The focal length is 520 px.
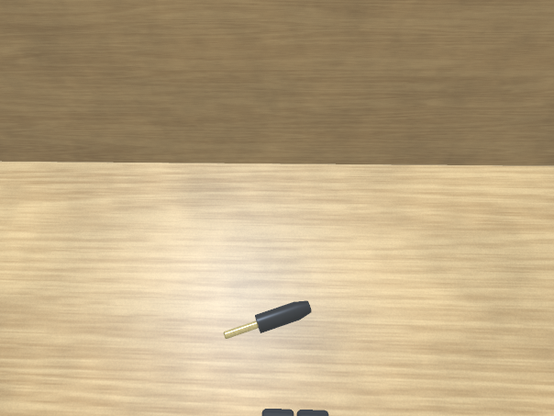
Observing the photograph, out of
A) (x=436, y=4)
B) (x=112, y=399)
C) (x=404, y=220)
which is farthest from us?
(x=436, y=4)

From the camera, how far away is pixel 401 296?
10.98 inches

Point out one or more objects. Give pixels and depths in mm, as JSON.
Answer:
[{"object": "plug", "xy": [273, 319], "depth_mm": 265}]

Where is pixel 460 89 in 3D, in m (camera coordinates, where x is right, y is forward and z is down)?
(0.212, 0.603, -0.136)

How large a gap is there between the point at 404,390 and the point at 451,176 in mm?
135

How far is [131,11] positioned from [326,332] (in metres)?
0.41

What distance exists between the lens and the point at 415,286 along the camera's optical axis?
28.2 centimetres

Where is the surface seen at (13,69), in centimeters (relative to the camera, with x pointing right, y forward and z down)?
(-30.6, 60.2, -16.1)

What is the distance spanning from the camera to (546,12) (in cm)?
51.4

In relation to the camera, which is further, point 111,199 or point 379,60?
point 379,60

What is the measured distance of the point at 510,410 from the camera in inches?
9.68

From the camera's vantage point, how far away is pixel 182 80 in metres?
0.61

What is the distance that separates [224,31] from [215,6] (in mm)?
30

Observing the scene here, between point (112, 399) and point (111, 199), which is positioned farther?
point (111, 199)

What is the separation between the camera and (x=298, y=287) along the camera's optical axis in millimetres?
284

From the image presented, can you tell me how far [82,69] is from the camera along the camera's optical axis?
59.8cm

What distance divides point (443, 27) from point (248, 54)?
0.20 metres

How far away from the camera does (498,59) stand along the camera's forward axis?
56.4cm
